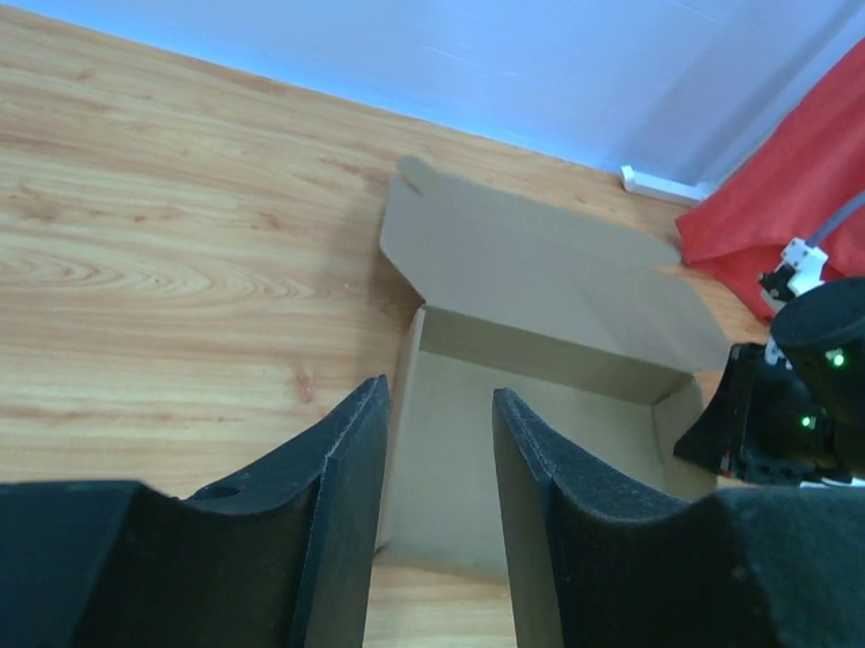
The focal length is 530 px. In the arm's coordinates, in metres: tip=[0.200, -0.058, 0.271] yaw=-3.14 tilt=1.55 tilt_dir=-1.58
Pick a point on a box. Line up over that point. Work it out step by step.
Box: at (550, 304)
Where the gripper would land: (289, 590)
Error right in the picture ≈ 0.184 m
Error up in the picture ≈ 0.257 m
Picture right, in the arm's axes = (cos(yaw), sin(yaw)) = (cos(-3.14), sin(-3.14)) = (-1.000, -0.002)
Picture up, in the arm's axes = (-sin(yaw), cos(yaw)) = (0.002, -1.000)
Move = error right * picture right + error up * picture up = 0.184 * (-1.000, -0.002) + 0.257 * (0.002, -1.000) = (-0.183, -0.257) m
Target = tip + move = (0.200, -0.058) + (-0.183, -0.257) = (0.017, -0.315) m
Distance to move = sqrt((-0.183)^2 + (-0.257)^2) = 0.315 m
Lined up to begin with (within 0.02 m)? 0.315 >= 0.02, so no
